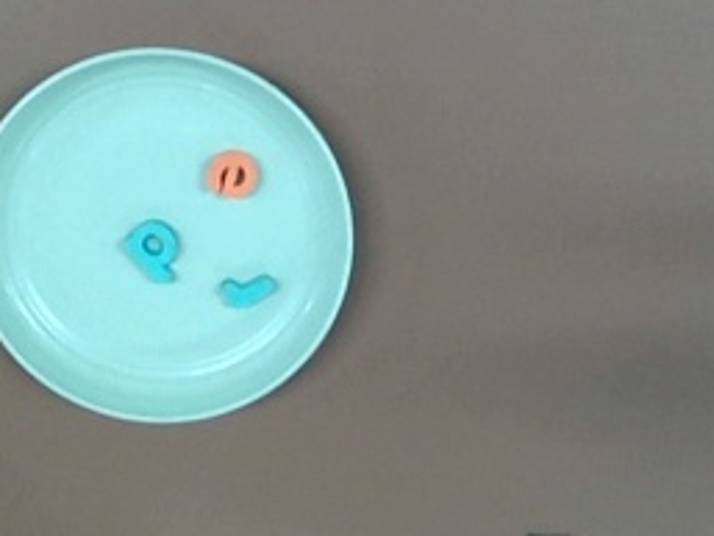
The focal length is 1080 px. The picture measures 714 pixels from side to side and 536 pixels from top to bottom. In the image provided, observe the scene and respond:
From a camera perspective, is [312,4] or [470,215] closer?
[312,4]

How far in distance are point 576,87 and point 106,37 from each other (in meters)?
0.24

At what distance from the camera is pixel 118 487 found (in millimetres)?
611

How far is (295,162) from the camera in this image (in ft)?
1.81

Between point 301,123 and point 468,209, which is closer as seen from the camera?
point 301,123

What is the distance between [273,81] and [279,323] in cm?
12.8

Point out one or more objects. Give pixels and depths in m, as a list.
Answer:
- green plate [62,304]: 0.573 m

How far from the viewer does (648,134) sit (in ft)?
1.86

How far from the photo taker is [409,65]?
55.0 centimetres

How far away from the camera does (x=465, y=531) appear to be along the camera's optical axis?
2.056 feet

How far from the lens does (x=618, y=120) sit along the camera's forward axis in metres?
0.56

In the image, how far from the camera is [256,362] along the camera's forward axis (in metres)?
0.58

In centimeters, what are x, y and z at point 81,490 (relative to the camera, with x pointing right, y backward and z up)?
(-15.5, -61.0, -12.5)

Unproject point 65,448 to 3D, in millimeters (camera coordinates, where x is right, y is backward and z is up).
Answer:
(-163, -603, -100)

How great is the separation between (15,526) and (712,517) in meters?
0.39

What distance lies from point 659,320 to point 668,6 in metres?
0.17

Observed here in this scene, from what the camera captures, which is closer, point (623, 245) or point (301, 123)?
point (301, 123)

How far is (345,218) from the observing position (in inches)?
21.57
